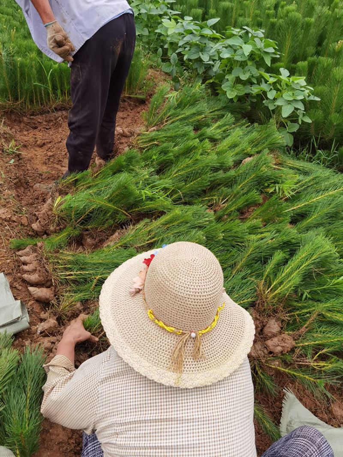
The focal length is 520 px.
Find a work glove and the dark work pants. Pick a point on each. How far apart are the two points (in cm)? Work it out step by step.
Work glove: pixel (59, 41), depth ~ 249.2 cm
Dark work pants: pixel (97, 90), depth ~ 271.7 cm
Offset in the image plane ~ 23.5 cm
Depth offset = 271.7 - 249.2 = 22.5 cm
Straight-line distance = sqrt(offset in the image plane**2 + depth offset**2) = sqrt(23.5**2 + 22.5**2) = 32.5 cm
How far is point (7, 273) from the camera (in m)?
2.572
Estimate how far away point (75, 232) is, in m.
2.717
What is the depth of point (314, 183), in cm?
334.5
